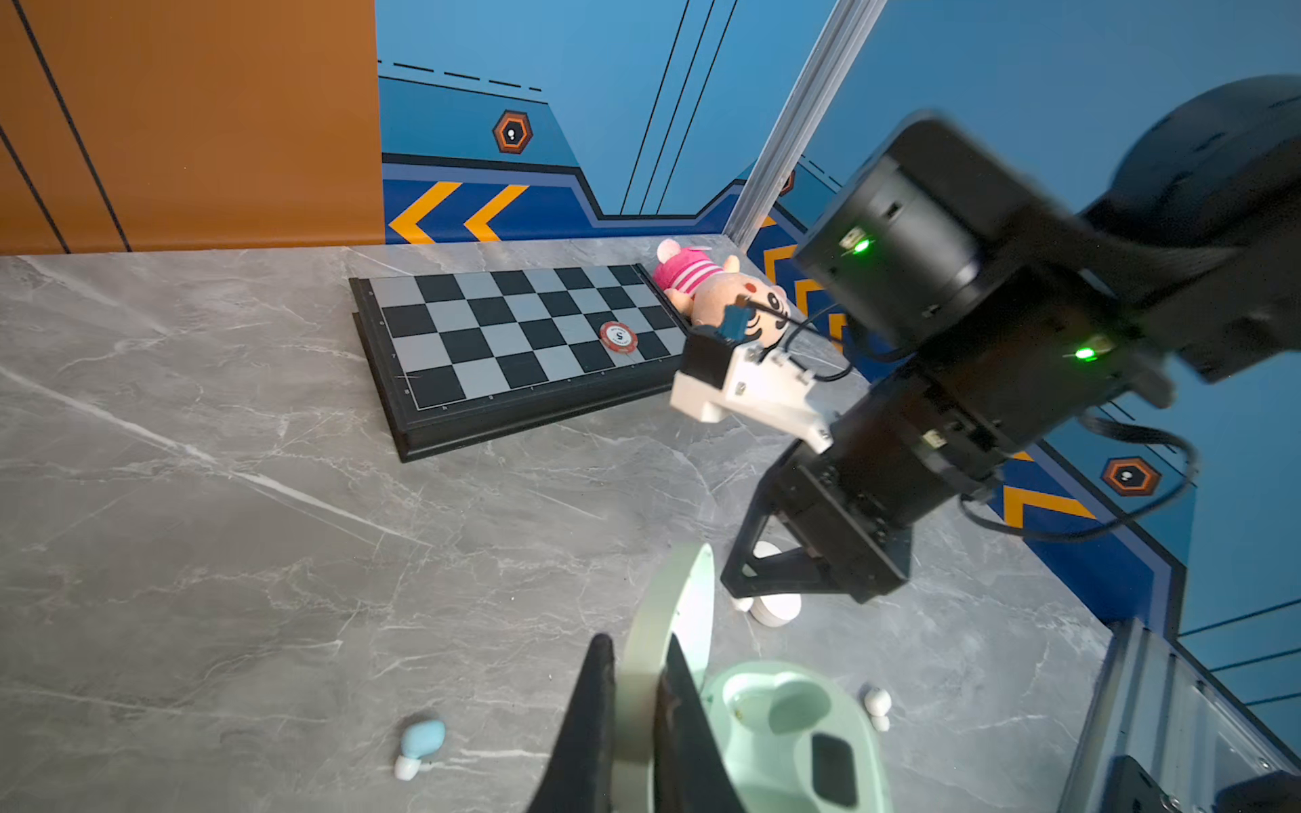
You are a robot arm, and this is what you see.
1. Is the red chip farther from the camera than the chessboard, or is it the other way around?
red chip
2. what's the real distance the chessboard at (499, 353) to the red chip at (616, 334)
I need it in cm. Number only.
12
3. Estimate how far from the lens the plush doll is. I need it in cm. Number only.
54
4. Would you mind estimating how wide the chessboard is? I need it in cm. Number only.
16
